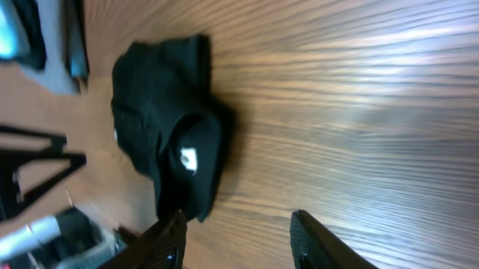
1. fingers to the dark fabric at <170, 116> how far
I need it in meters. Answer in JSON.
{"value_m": 0.182}
